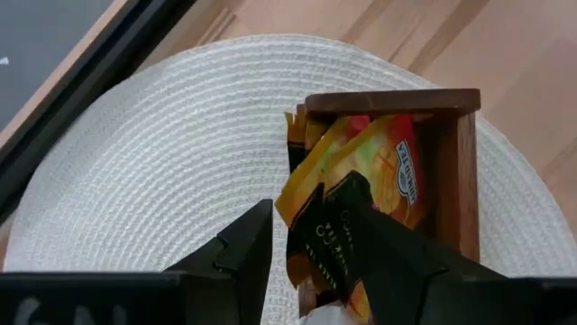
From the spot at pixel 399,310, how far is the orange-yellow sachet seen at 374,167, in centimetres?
6.1 centimetres
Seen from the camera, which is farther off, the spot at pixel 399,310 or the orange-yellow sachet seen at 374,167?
the orange-yellow sachet seen at 374,167
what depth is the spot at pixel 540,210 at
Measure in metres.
0.171 metres
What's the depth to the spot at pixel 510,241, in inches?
6.8 inches
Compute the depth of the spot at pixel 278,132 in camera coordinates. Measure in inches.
7.3 inches
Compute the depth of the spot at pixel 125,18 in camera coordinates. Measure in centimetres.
18.6 centimetres
